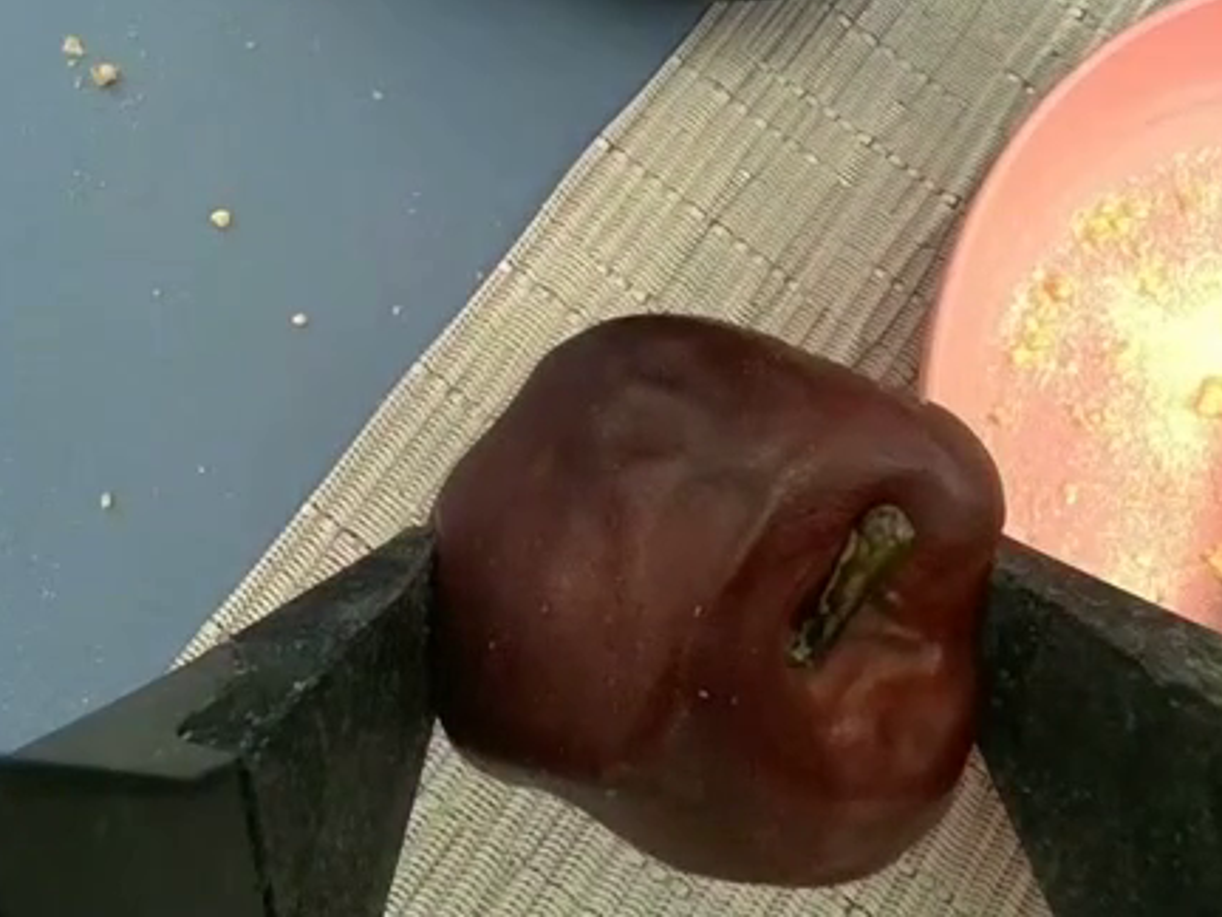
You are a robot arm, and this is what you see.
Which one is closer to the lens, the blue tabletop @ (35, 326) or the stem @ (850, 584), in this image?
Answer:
the stem
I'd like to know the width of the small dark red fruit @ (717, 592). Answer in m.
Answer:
0.055 meters
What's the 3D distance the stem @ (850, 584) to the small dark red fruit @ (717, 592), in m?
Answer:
0.013 meters
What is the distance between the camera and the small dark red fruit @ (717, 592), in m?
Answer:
0.079 meters
